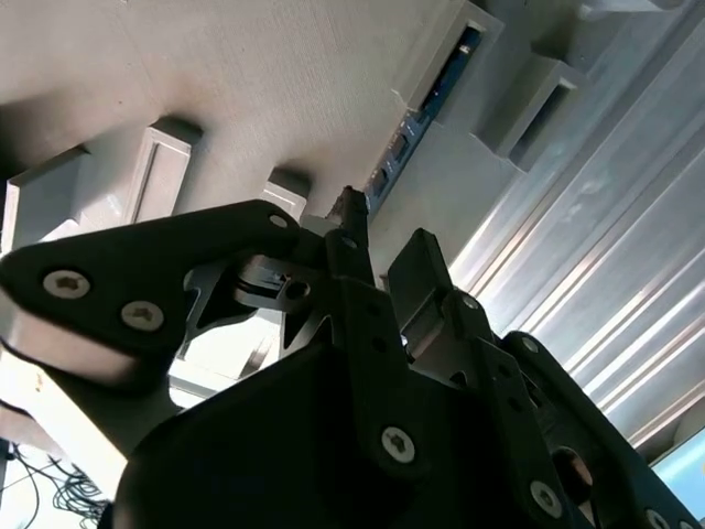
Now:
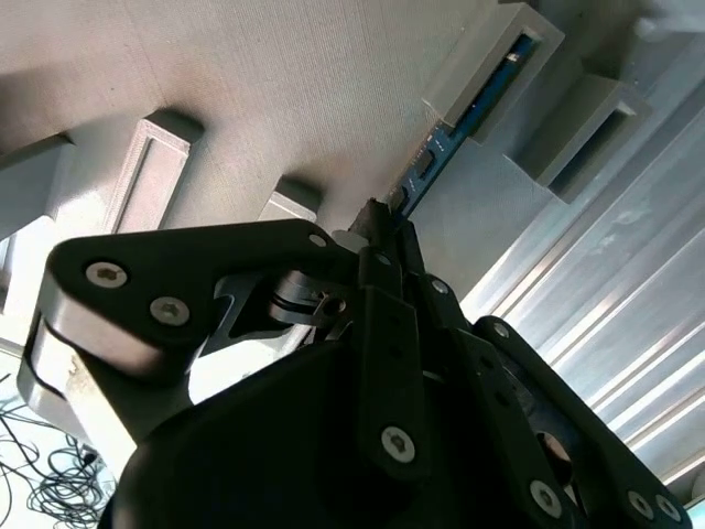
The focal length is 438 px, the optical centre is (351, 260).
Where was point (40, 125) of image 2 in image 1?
[60, 139]
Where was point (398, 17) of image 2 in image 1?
[363, 19]
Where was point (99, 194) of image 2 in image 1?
[116, 197]
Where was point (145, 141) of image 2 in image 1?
[152, 146]
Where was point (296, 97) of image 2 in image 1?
[280, 97]
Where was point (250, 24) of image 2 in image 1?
[235, 36]
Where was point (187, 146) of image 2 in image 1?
[189, 147]
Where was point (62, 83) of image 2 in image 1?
[75, 100]
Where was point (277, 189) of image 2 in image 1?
[269, 179]
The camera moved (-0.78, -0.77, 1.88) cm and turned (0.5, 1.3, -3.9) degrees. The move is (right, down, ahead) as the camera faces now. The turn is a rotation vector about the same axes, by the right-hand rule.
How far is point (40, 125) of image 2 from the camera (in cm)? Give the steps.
Same point in image 1: (60, 139)
Lens distortion: small
Without the rotation = (60, 139) rotated by (-0.5, -1.3, 3.9) degrees = (55, 121)
Shift in x = 55 - 40 = 15 px
Pixels from centre = 55 - 351 = -296 px
Depth = (focal length * move right - pixels from centre * move ahead) / shift = (438 * (-0.78) - (-296) * 1.88) / 15 = (-341.64 - (-556.48)) / 15 = 214.84 / 15 = 14.3 cm
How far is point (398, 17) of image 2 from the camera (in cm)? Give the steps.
Same point in image 1: (363, 19)
Lens distortion: small
Without the rotation = (363, 19) rotated by (-0.5, -1.3, 3.9) degrees = (369, 25)
Shift in x = 369 - 398 = -29 px
Pixels from centre = 369 - 351 = 18 px
Depth = (focal length * move right - pixels from centre * move ahead) / shift = (438 * (-0.78) - 18 * 1.88) / (-29) = (-341.64 - 33.84) / (-29) = -375.48 / (-29) = 12.9 cm
